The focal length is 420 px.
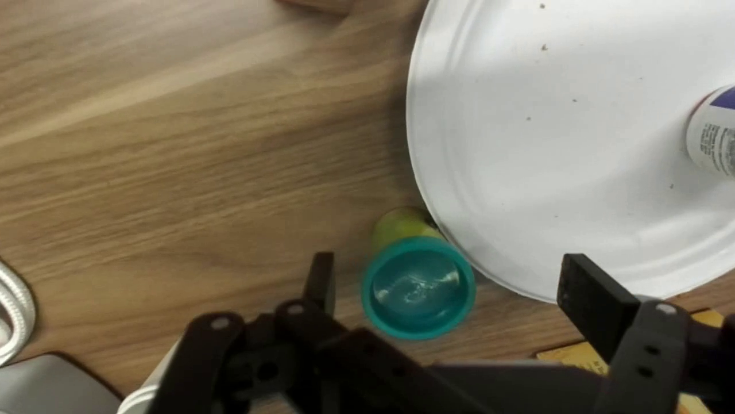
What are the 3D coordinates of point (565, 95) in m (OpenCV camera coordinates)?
(0.097, -0.056, 0.207)

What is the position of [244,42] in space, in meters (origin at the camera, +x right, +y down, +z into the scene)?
(-0.058, -0.078, 0.195)

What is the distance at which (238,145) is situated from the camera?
8.41 inches

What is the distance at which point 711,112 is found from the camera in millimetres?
199

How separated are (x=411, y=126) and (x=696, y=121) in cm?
14.1

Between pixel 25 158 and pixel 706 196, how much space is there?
1.164ft

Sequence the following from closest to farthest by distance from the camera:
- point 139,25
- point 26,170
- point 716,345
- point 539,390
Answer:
1. point 539,390
2. point 716,345
3. point 139,25
4. point 26,170

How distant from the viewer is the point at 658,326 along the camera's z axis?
0.106m

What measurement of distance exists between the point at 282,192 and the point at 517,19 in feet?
0.463

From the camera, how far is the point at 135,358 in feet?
0.870

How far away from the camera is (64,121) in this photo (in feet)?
0.680

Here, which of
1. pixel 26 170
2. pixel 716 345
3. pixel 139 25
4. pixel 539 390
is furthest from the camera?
pixel 26 170

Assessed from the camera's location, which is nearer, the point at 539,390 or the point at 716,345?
the point at 539,390

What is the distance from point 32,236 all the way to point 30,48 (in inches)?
3.93

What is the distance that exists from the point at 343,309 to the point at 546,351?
0.438 feet

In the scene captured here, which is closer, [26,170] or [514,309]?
[26,170]

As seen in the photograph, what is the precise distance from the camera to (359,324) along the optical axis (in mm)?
260

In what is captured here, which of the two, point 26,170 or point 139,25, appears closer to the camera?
point 139,25

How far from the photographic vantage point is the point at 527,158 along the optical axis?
0.716 feet

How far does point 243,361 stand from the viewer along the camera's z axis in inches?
4.17

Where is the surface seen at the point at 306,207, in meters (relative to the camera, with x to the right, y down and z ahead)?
(-0.034, -0.001, 0.228)

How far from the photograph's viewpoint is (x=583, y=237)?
23.5 centimetres

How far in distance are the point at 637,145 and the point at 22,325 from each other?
351mm
